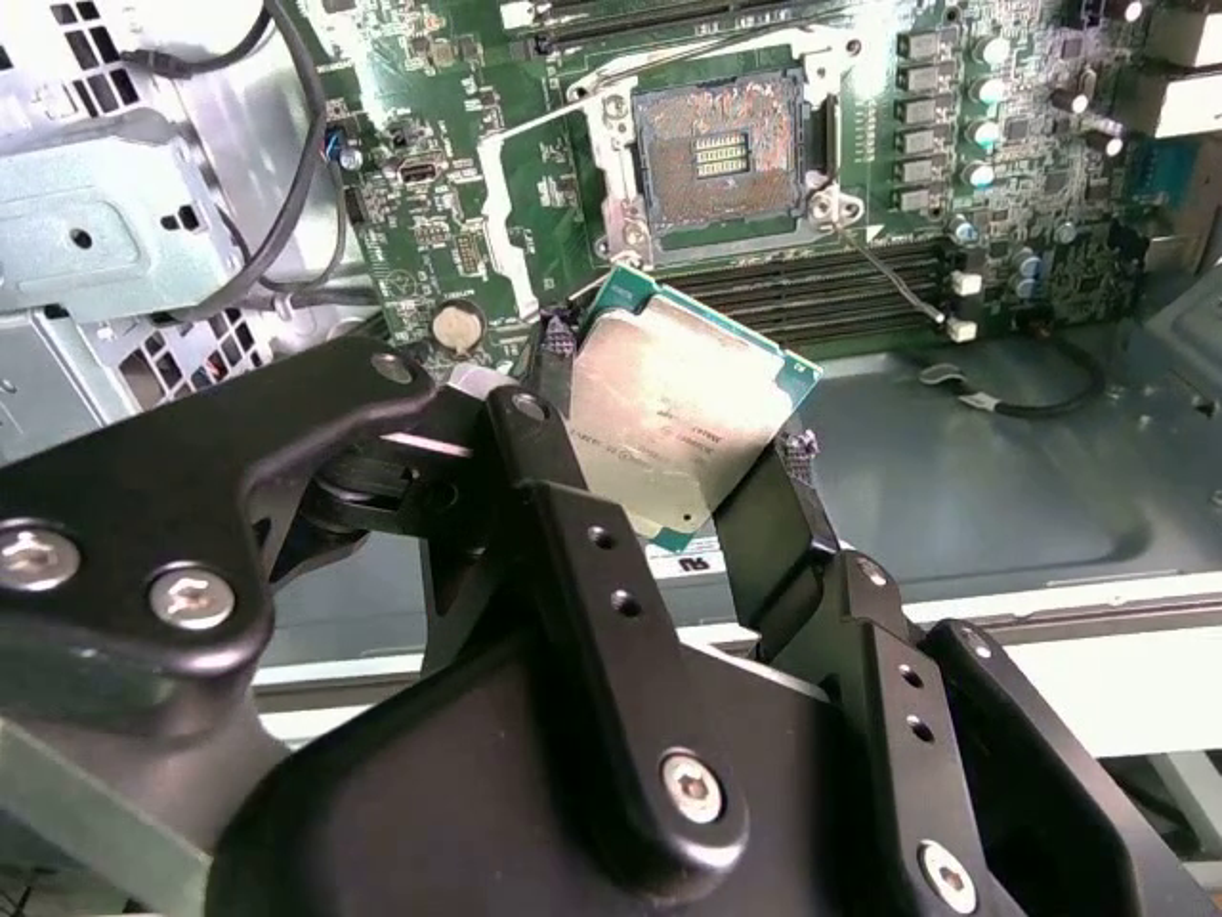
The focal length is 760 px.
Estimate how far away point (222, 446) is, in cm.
7.8
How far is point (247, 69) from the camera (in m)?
0.273
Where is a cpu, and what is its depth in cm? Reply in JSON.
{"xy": [657, 434], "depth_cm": 14.8}
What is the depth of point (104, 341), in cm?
23.9
